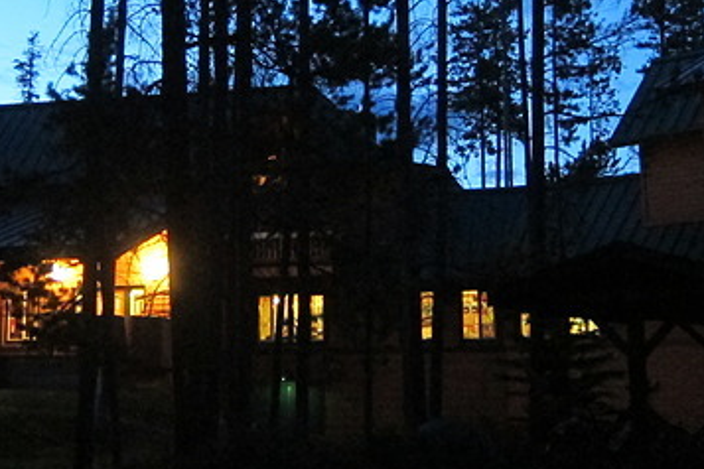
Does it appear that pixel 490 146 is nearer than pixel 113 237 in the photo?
No

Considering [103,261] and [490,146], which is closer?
[103,261]

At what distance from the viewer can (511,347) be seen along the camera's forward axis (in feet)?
103

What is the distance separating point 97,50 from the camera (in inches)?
623

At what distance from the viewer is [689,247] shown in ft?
98.9

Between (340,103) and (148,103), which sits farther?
(340,103)

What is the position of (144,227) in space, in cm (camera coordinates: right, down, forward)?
(-494, -17, 2853)

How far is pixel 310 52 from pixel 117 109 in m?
3.36

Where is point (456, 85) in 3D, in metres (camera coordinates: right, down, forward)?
(1.98, -2.84, 22.83)

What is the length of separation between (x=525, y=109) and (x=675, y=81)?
19.1ft

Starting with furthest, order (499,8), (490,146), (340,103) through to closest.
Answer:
1. (490,146)
2. (499,8)
3. (340,103)

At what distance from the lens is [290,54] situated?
16950 mm

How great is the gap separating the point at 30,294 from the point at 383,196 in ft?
19.1

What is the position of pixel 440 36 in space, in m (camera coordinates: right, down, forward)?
(1.54, -3.46, 20.82)

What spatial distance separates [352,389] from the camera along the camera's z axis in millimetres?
32003

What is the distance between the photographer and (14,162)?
127 ft

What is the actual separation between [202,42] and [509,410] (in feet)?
66.7

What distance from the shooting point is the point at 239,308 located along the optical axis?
55.8 feet

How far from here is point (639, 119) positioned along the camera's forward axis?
1226 inches

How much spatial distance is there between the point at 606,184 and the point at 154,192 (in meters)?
22.0

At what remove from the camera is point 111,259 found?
16659 mm

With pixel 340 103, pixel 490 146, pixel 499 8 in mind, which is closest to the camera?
pixel 340 103

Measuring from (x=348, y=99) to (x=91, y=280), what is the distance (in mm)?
4840
